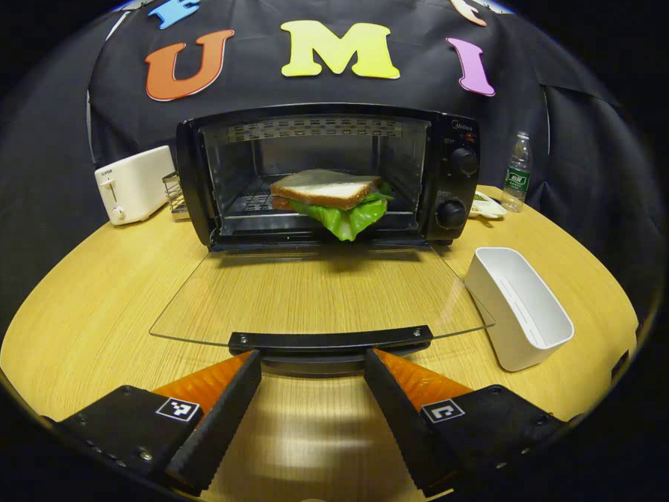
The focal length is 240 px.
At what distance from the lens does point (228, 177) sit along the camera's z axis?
27.5 cm

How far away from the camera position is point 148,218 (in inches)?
15.49

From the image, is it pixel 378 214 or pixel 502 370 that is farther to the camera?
pixel 378 214

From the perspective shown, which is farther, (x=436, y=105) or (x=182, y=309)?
(x=436, y=105)

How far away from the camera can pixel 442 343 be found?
0.565ft

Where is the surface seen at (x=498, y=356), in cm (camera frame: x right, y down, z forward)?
(14.1, 10.0, 14.7)

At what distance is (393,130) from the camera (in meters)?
0.25

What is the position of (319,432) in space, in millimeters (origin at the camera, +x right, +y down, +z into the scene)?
(-6, 133, 111)

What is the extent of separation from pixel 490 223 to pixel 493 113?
554 mm

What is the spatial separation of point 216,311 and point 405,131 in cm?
31.8

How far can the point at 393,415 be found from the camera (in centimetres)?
8.1

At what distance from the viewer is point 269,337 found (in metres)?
0.14

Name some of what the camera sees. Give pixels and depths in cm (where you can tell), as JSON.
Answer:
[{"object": "wooden table", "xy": [89, 306]}, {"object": "oven", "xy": [457, 185], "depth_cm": 23.4}, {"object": "square black-and-white marker", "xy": [178, 408], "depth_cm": 5.5}]

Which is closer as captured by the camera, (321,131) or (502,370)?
(502,370)

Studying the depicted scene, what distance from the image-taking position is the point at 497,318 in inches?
6.19

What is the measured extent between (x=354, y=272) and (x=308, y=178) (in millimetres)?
139

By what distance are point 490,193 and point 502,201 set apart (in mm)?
97

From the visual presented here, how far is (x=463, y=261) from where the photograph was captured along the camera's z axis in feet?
0.90
